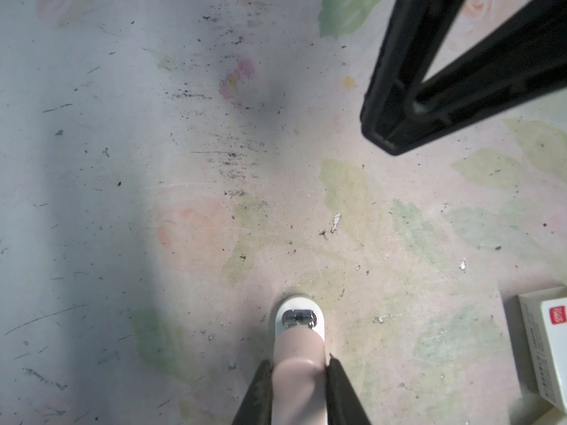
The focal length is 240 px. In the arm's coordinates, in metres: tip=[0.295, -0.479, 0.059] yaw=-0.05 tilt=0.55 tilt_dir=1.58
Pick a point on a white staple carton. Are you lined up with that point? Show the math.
White staple carton: pixel (561, 312)
Spot straight below the gripper: (296, 368)
Offset right in the image ~ 0.140 m
Offset up in the image ~ 0.013 m
Image right, in the arm's axes = (cos(yaw), sin(yaw)) = (cos(-0.05), sin(-0.05)) = (0.999, -0.050)
Image up, in the arm's axes = (-sin(yaw), cos(yaw)) = (0.050, 0.999)
Move = offset right * image right + offset up * image up = 0.140 * (0.999, -0.050) + 0.013 * (0.050, 0.999) = (0.141, 0.006) m
Goal = tip + move = (0.295, -0.479) + (0.141, 0.006) = (0.436, -0.473) m
Distance to move = sqrt(0.141**2 + 0.006**2) = 0.141 m
Lined up (within 0.02 m)? 0.141 >= 0.02, so no
